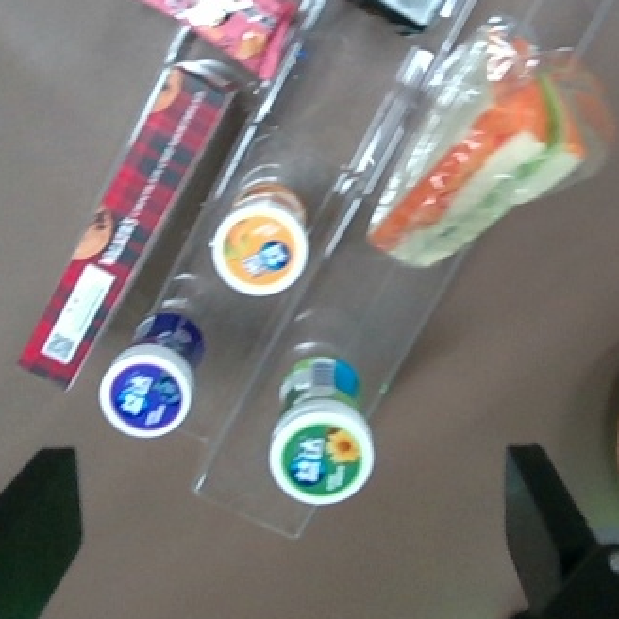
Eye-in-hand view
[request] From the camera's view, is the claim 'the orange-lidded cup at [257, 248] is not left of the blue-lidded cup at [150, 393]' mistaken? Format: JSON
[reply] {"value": "no"}
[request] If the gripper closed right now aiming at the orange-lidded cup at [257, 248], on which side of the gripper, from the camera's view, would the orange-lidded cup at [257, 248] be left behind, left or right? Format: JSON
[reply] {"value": "left"}
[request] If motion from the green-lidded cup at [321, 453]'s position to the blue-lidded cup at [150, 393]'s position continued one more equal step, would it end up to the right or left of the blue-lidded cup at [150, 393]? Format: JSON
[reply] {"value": "left"}
